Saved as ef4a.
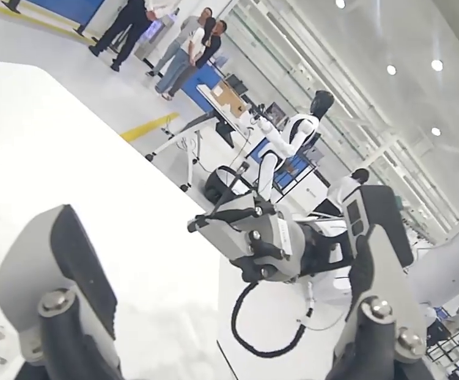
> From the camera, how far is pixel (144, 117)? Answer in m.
3.44 metres
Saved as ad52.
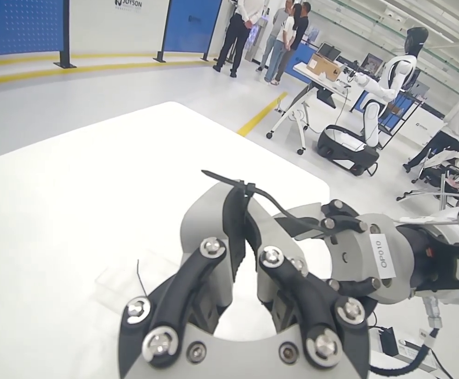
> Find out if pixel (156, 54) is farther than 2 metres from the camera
yes
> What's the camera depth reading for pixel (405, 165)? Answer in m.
3.53 metres
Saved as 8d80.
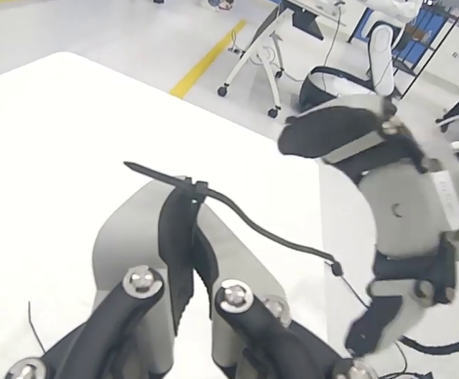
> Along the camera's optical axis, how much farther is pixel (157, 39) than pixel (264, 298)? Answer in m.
2.87 metres
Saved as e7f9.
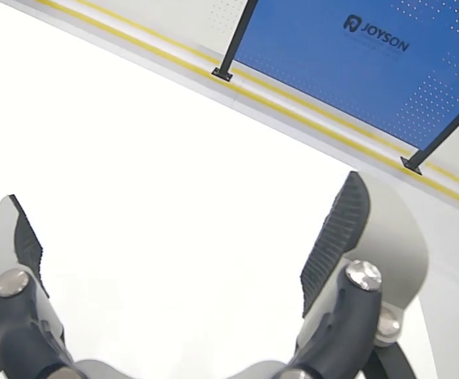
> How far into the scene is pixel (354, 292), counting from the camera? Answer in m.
0.08 metres
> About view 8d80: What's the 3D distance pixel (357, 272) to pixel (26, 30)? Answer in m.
2.54 metres
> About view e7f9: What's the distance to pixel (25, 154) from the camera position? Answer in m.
0.31 metres
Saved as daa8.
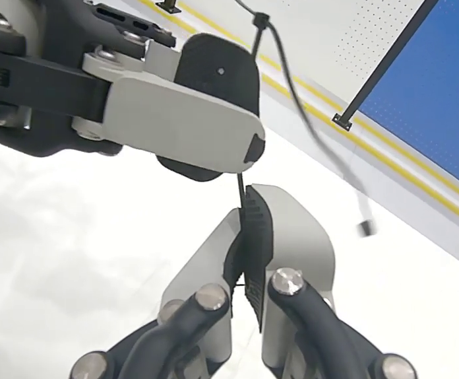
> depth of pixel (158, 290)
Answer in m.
0.30 metres
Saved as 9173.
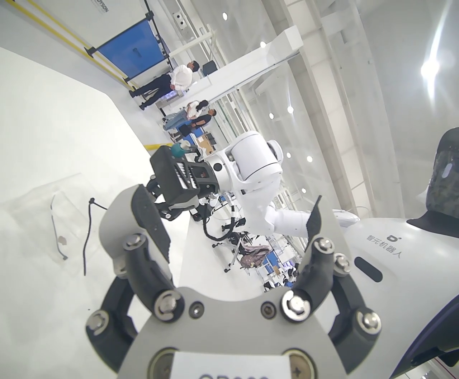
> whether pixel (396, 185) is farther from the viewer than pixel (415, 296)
yes
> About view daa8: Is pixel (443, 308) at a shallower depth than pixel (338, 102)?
yes
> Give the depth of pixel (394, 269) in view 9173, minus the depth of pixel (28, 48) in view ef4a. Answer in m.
-2.13 metres
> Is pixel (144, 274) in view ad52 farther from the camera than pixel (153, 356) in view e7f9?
yes
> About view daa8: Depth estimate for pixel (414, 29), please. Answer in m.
1.42 metres
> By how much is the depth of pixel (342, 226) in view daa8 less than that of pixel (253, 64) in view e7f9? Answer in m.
1.36 metres
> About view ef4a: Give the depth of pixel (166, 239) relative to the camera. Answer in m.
0.54 metres
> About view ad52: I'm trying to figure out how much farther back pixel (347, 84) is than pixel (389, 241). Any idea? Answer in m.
1.82 metres
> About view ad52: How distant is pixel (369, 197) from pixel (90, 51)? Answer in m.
3.20 metres
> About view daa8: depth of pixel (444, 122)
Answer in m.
1.60 metres
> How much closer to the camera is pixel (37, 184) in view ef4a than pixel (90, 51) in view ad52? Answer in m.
1.82 metres
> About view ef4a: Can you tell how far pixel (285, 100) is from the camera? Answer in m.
5.80 metres
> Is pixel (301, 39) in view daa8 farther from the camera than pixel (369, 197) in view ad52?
no
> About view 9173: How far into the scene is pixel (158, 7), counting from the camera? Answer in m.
4.00 metres
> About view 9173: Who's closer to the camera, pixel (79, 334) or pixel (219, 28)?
pixel (79, 334)
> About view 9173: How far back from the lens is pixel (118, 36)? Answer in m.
2.39 metres
